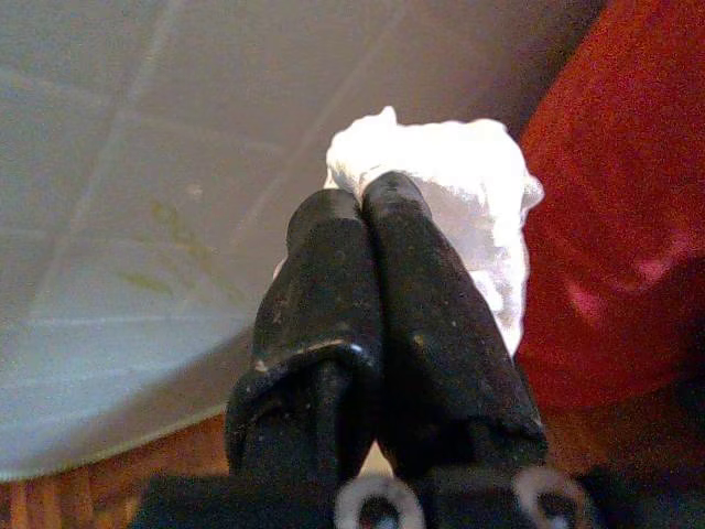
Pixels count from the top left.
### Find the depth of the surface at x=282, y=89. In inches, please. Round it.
The depth is 9 in.

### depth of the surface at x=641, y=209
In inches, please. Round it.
The depth is 10 in.

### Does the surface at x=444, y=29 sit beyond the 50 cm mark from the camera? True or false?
false

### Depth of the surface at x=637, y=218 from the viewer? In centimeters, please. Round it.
26 cm, roughly.

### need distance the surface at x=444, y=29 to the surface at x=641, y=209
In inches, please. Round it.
They're about 6 in apart.

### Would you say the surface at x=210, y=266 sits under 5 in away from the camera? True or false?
false

